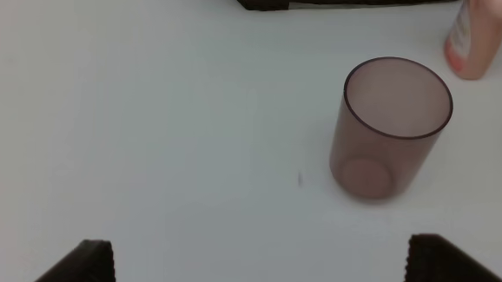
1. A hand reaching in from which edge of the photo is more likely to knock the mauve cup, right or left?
Right.
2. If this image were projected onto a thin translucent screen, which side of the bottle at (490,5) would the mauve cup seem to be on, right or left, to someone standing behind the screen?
Right.
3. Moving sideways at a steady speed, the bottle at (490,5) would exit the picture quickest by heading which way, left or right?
Right.
